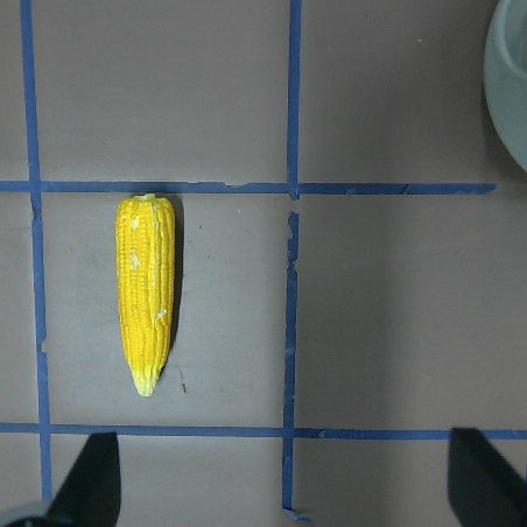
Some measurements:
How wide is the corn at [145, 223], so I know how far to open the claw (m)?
0.047 metres
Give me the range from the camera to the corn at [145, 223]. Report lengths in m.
0.454 metres
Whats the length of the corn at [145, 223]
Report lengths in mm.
184 millimetres
